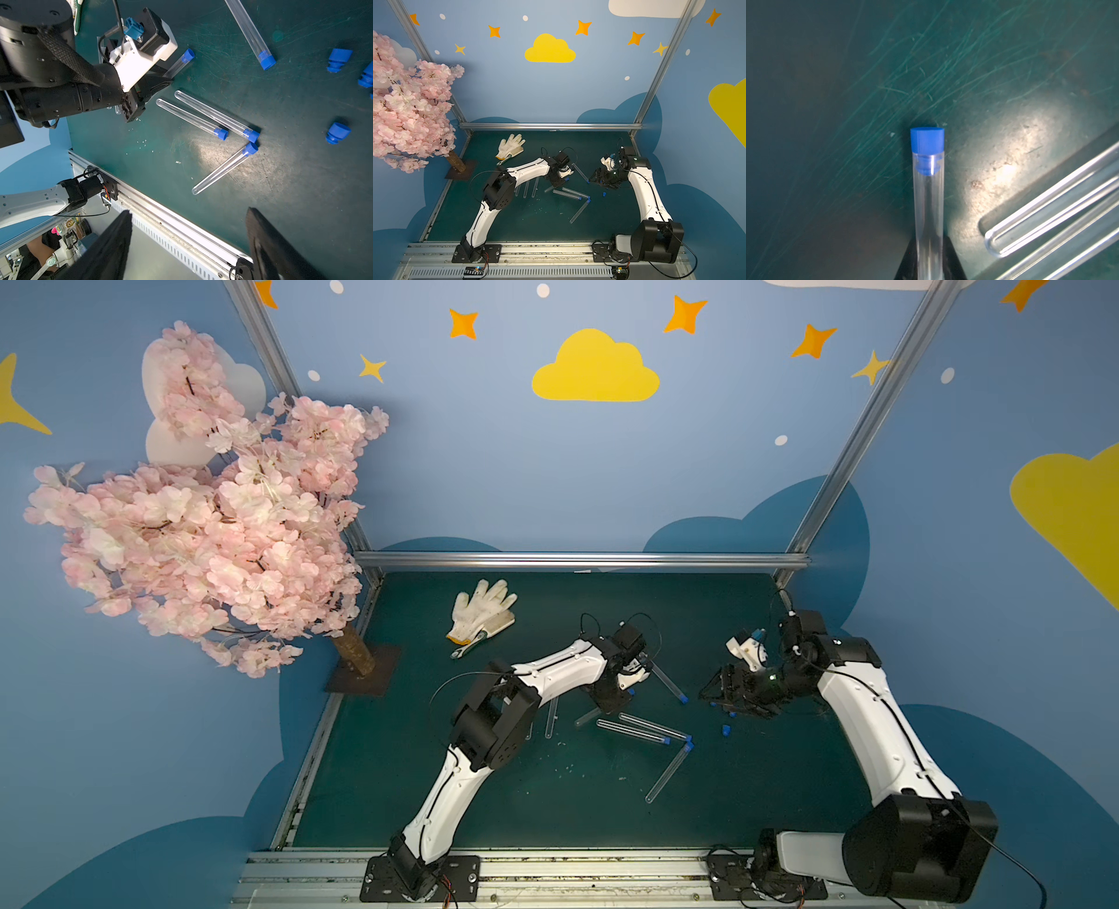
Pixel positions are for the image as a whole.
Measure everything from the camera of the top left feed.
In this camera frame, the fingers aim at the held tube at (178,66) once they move up.
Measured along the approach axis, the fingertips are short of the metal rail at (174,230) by 7.2 inches.
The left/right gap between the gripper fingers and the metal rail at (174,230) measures 1.2 inches left.
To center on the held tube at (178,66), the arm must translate left.
